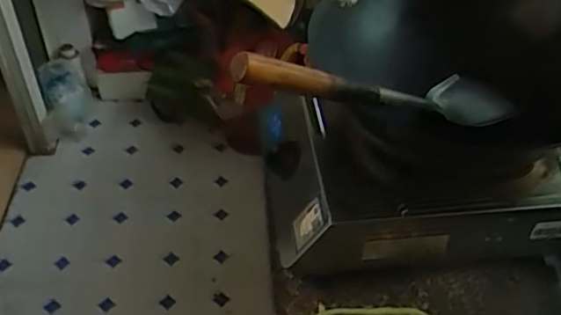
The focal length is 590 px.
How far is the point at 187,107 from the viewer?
1.929 meters

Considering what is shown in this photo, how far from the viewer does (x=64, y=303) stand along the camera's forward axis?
5.071 feet

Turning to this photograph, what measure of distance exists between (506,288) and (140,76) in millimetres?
1560

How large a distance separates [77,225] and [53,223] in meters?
0.069

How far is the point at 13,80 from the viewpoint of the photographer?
1.788 m

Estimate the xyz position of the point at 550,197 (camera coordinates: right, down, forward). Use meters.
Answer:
(0.302, 0.045, 0.662)

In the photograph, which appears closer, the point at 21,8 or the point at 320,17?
the point at 320,17

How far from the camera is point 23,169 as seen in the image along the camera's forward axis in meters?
1.857

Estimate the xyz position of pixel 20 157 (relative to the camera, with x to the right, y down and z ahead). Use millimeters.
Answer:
(-829, 1, 1885)

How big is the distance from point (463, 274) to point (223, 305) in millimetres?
905

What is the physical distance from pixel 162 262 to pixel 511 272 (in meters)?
1.099

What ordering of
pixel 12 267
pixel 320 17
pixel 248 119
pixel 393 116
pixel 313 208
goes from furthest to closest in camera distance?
pixel 248 119, pixel 12 267, pixel 320 17, pixel 313 208, pixel 393 116

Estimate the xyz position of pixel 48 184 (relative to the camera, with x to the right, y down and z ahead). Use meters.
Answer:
(-0.717, 0.083, 1.827)

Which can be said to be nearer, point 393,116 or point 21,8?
point 393,116

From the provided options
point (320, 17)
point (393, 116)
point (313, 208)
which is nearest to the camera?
point (393, 116)

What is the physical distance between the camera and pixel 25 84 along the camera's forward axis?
5.709 feet

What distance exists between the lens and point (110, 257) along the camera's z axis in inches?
64.73

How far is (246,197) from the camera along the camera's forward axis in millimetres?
1771

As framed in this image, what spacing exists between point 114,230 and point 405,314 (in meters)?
1.231

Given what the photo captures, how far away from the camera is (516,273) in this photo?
0.719 metres

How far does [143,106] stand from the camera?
78.98 inches

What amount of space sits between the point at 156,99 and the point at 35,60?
390 mm

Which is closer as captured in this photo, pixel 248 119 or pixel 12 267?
pixel 12 267
